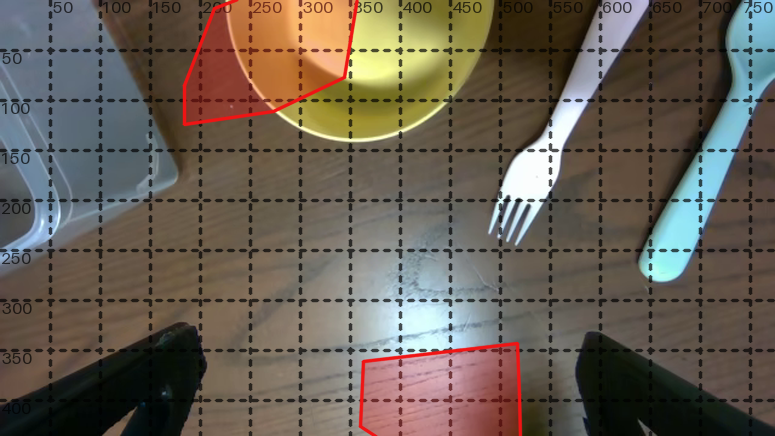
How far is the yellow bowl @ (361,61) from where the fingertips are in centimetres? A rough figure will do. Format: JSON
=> {"result_cm": 17}
